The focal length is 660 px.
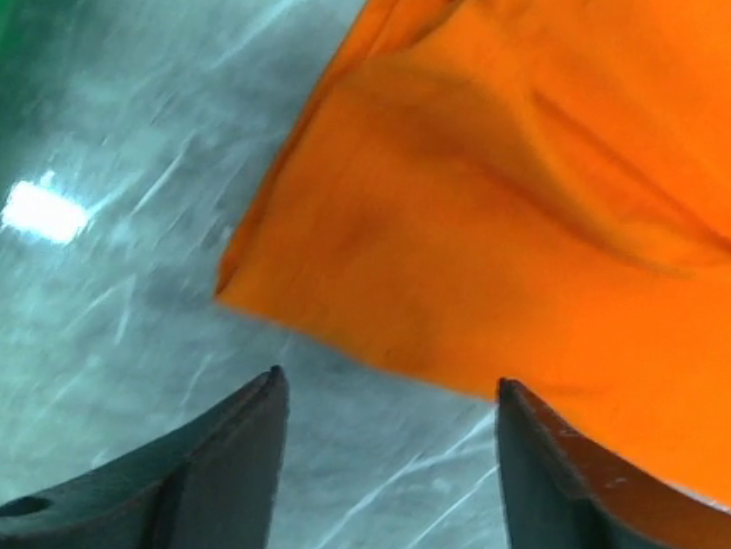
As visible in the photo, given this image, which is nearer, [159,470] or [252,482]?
[159,470]

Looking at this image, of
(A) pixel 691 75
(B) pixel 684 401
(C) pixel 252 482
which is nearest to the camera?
(C) pixel 252 482

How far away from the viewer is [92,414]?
0.197 metres

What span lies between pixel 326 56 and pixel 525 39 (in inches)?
2.17

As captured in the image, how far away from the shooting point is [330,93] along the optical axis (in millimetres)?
177

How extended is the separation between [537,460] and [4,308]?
15.0cm

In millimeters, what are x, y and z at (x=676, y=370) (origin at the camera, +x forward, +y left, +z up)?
(240, -118, -36)

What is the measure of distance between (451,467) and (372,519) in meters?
0.034

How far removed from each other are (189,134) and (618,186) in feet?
0.432

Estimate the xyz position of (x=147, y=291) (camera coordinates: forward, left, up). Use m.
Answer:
(0.189, 0.060, -0.005)

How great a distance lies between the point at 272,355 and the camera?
204mm

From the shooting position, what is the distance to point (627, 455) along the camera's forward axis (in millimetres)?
246

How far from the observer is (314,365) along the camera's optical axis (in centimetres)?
20.9

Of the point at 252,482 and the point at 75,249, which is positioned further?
the point at 75,249

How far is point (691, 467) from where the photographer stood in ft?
0.848

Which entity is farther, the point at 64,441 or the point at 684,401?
the point at 684,401

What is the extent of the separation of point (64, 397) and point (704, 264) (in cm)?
21.2

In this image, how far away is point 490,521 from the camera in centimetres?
24.9

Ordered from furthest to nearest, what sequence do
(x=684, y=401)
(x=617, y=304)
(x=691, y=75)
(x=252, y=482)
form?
(x=684, y=401) → (x=617, y=304) → (x=691, y=75) → (x=252, y=482)

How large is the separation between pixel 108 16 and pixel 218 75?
0.028m

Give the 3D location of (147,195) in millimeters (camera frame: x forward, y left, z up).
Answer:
(180, 57, 21)

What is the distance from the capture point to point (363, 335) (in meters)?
0.204

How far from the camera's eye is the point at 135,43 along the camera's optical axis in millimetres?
168
